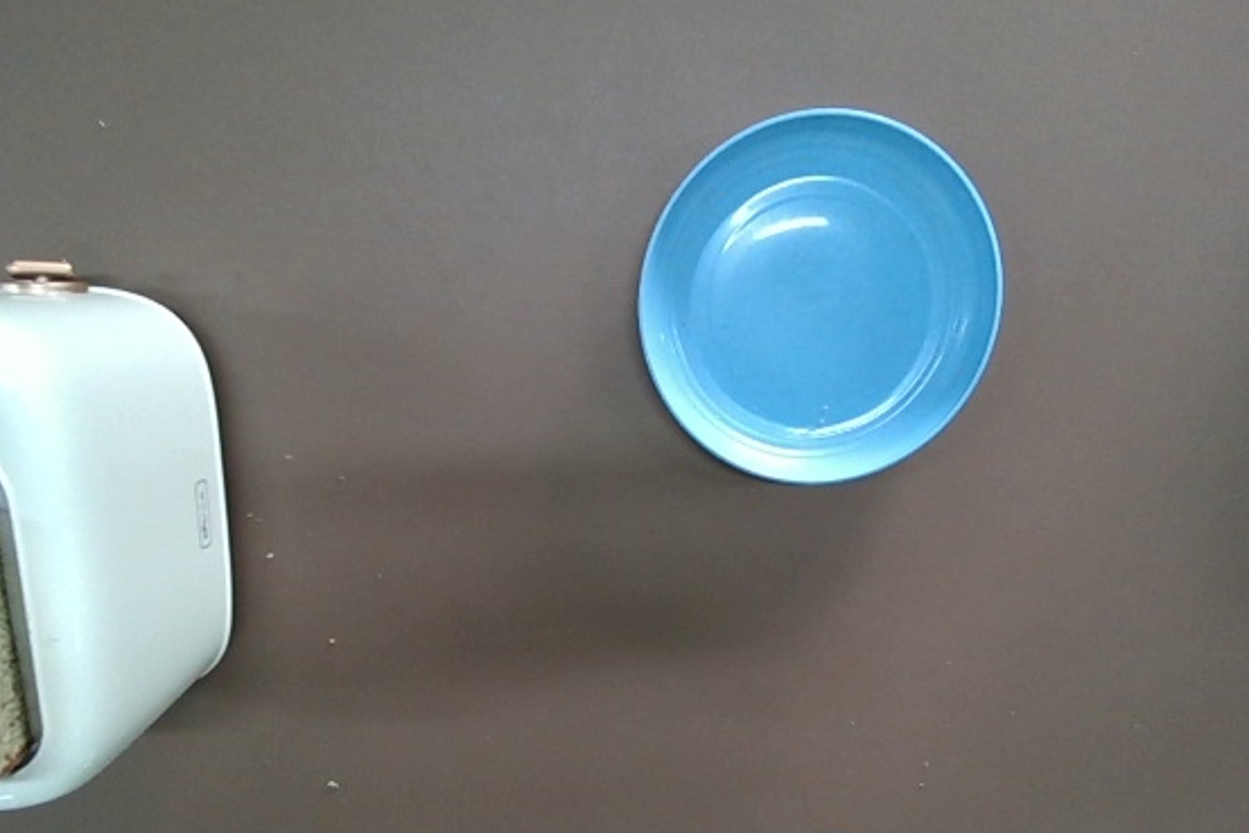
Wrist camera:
To centre the white toaster in the frame, would a right or left pan of the camera help?
Left
If the white toaster were dragged vertically to the bottom of the photo, would the bottom-left quarter contain it?
Yes
Would turning the camera left swing it toward or away from the blue plate at (823,294)?
Away from
